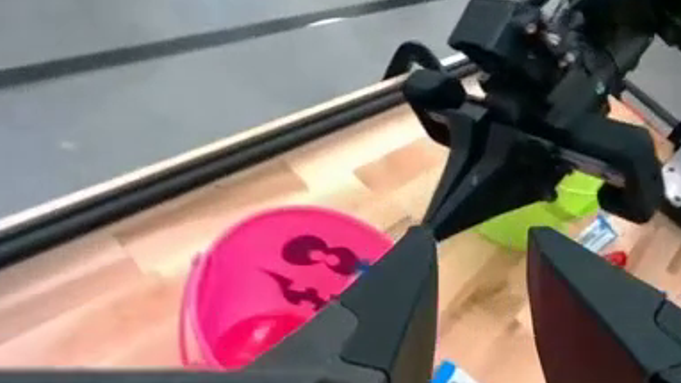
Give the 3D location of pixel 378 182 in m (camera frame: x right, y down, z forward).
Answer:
(0.042, -0.010, 0.611)

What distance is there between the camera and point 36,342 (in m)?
0.425

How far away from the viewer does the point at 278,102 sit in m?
1.950

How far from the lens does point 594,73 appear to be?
0.331 metres

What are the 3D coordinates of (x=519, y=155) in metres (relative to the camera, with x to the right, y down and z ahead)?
(0.103, -0.020, 0.321)

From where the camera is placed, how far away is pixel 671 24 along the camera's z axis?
0.332 metres

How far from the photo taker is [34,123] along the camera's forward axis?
164.6cm

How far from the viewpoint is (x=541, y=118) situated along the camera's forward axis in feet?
1.056

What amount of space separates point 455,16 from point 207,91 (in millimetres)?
1390

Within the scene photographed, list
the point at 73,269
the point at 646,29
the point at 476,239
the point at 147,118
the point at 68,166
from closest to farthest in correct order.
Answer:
the point at 646,29 < the point at 73,269 < the point at 476,239 < the point at 68,166 < the point at 147,118

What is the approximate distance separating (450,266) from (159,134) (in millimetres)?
1340

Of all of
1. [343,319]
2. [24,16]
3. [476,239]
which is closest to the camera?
[343,319]

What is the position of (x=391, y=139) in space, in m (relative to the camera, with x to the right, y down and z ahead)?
(0.060, -0.060, 0.660)

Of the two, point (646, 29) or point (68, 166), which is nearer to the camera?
point (646, 29)

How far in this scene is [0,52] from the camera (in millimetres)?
1789

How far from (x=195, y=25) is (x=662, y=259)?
184.1cm

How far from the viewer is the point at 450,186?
0.340 m

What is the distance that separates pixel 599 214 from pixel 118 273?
51.5cm

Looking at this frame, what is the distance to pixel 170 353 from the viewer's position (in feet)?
1.449

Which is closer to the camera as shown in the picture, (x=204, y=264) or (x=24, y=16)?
(x=204, y=264)

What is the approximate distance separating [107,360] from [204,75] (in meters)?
1.618

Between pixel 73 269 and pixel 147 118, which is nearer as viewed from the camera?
pixel 73 269

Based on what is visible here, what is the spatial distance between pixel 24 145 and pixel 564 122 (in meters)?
1.581
